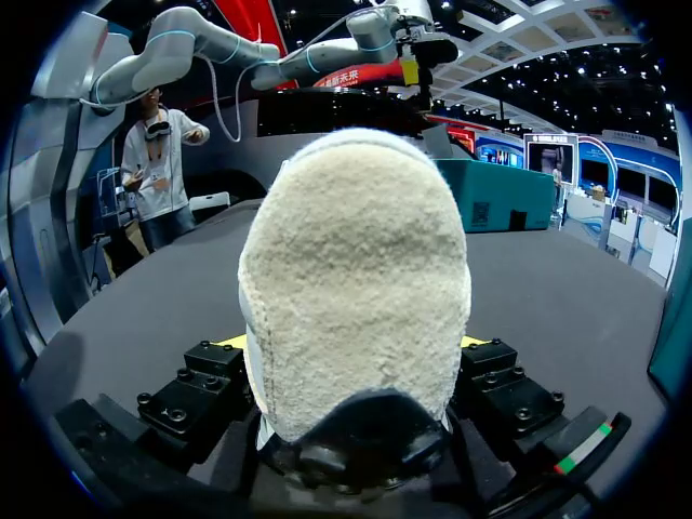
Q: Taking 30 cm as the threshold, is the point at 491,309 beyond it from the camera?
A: No
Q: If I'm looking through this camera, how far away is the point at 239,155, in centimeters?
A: The camera is 228.1 cm from the point at 239,155.
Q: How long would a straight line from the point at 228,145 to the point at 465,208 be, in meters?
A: My estimate is 2.706 m.
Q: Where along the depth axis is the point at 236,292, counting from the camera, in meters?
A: Roughly 0.221 m from the viewpoint.
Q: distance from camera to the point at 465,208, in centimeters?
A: 38.9 cm.
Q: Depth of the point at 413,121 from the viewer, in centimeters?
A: Around 239.1 cm.
